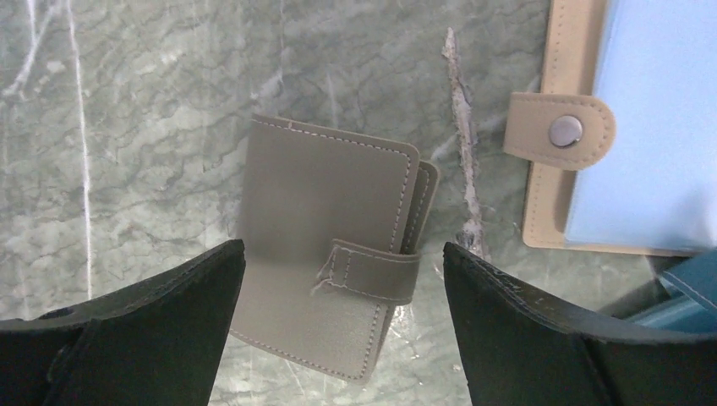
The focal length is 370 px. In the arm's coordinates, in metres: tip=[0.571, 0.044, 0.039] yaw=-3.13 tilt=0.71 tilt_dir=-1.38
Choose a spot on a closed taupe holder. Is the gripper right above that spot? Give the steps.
Closed taupe holder: at (329, 279)
Where the gripper would land: (342, 248)
Offset right in the image ≈ -0.004 m
Offset up in the image ≈ -0.012 m
Image right, in the arm's axes = (cos(yaw), sin(yaw)) = (cos(-3.13), sin(-3.13)) = (-1.000, -0.012)
Image up, in the arm's axes = (-sin(yaw), cos(yaw)) = (0.012, -1.000)
Move = offset right × image right + offset up × image up = -0.004 × (-1.000, -0.012) + (-0.012) × (0.012, -1.000) = (0.004, 0.012) m
Goal = tip + move = (0.571, 0.044) + (0.004, 0.012) = (0.575, 0.056) m
Distance to move = √(0.004² + 0.012²) = 0.013 m
Lined up (within 0.02 m)? 0.013 < 0.02, so yes
